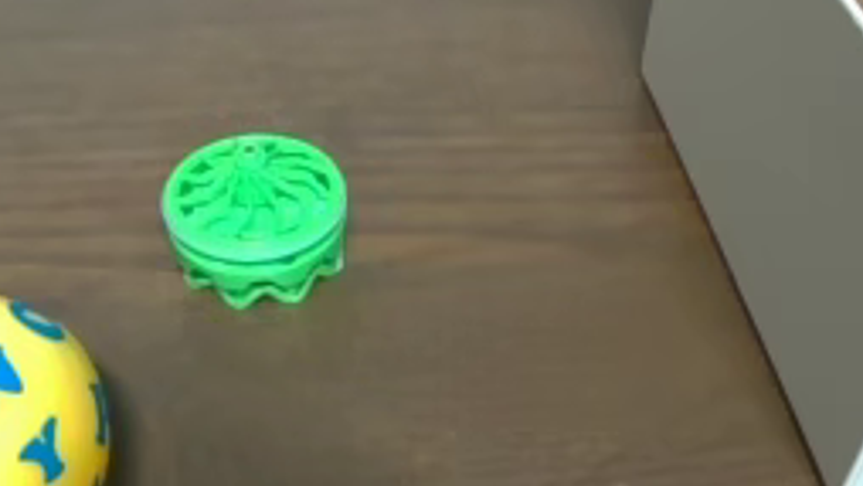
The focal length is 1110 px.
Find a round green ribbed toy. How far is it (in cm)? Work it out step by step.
Pixel: (253, 198)
Edge pixels: (168, 220), (344, 220)
Size in pixels = 344 - 168 = 176 px
Physical size ≈ 4.9 cm
Distance from the camera = focal length · physical size / size in pixels = 1110 · 4.9 / 176 = 30.9 cm
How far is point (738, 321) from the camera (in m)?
0.312
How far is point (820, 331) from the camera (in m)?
0.266
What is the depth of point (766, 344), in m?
0.302
